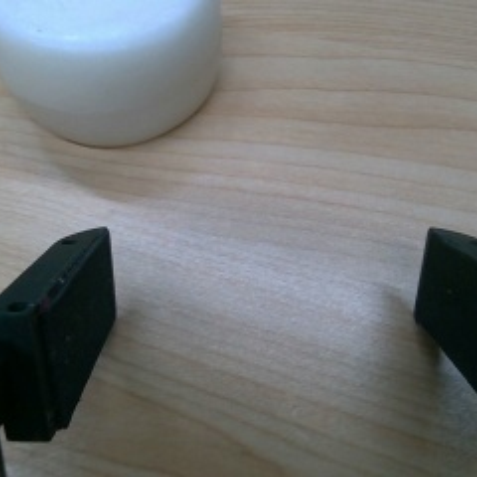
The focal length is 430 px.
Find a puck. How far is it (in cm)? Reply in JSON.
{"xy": [100, 62], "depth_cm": 10.3}
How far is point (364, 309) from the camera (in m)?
0.105
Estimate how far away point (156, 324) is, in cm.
10.4
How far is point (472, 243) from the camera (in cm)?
8.0
